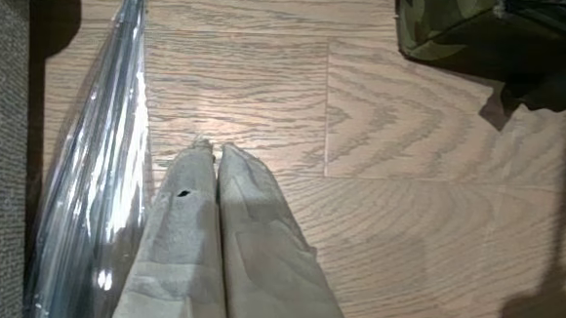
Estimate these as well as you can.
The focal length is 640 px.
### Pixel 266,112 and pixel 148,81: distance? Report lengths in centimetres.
Around 11.7 centimetres

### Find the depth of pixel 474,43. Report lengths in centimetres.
Around 56.9 centimetres

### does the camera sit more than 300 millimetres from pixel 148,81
Yes

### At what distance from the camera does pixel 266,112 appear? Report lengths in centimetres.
Around 61.6 centimetres

